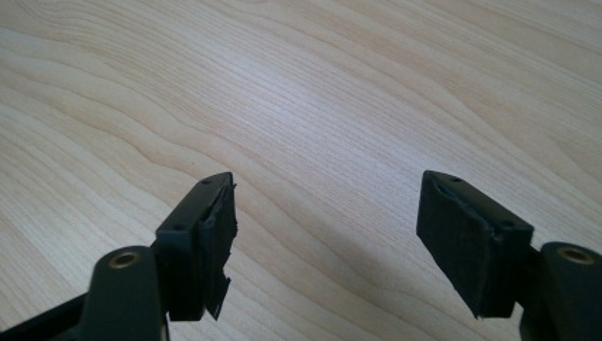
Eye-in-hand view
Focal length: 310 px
Q1. Is the point at x=308, y=311 nearer to the camera than the point at x=482, y=137, or the other way round?
A1. That's the point at x=308, y=311.

Q2. Estimate the distance that separates the point at x=75, y=269 and the point at x=181, y=30. I need it in centimeters.
A2. Estimated: 15.3 cm.

Q3. Next: the point at x=75, y=269 or the point at x=181, y=30, which is closer to the camera?
A3. The point at x=75, y=269 is nearer.

